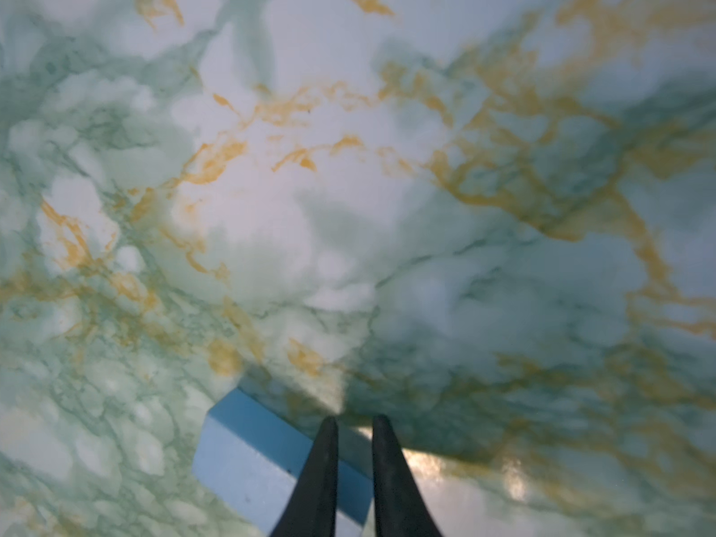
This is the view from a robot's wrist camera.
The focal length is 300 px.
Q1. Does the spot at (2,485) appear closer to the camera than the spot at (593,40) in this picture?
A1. no

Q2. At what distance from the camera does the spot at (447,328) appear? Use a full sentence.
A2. The photo places the spot at (447,328) at a depth of 88 mm.

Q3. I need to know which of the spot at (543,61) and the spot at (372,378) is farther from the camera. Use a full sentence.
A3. Checking the spot at (543,61) against the spot at (372,378), the farther from the camera turns out to be the spot at (372,378).

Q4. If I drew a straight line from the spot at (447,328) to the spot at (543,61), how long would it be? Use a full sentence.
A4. The spot at (447,328) and the spot at (543,61) sit about 66 mm from each other.

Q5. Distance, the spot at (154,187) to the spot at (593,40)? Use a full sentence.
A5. The real-world distance between the spot at (154,187) and the spot at (593,40) is approximately 138 mm.

